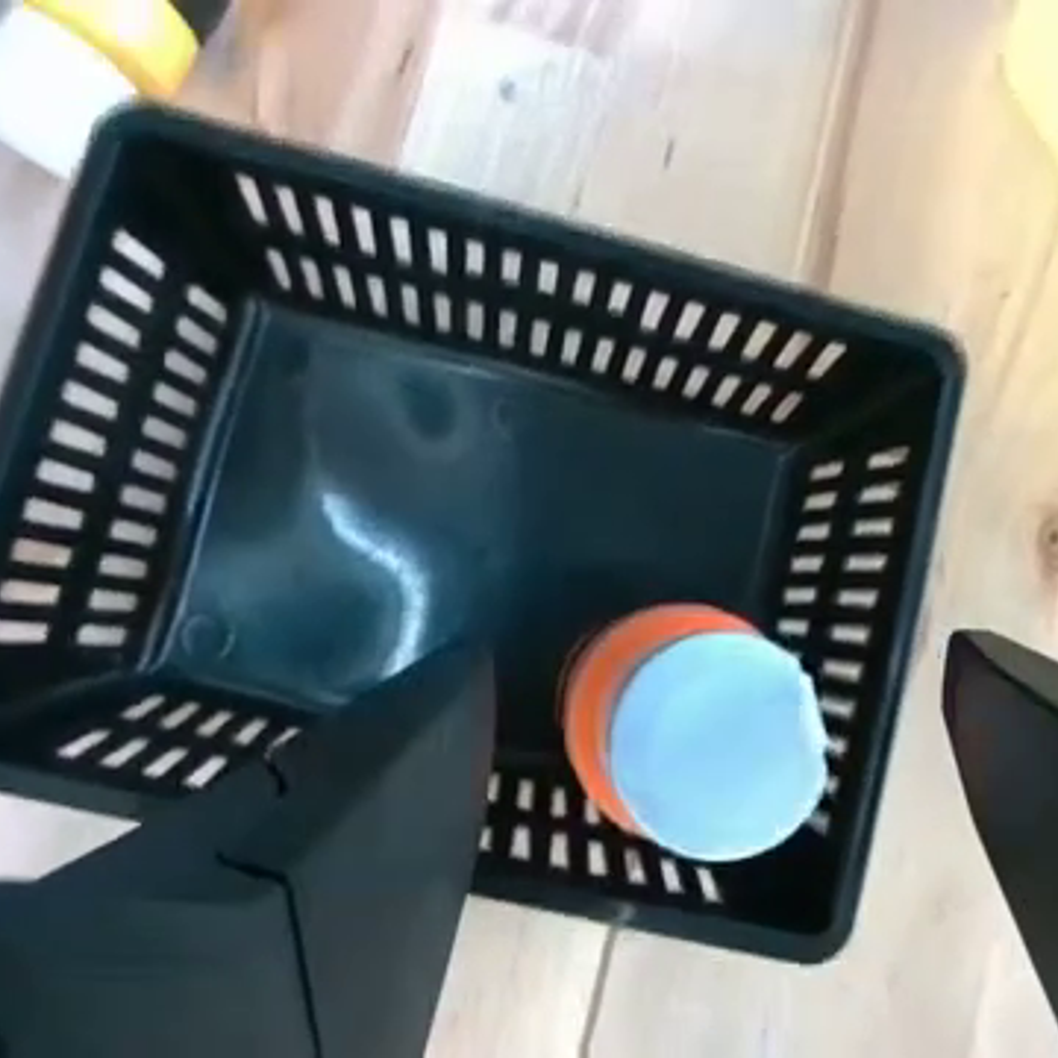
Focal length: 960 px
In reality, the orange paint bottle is 2.8 cm wide.
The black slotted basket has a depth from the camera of 18.3 cm.
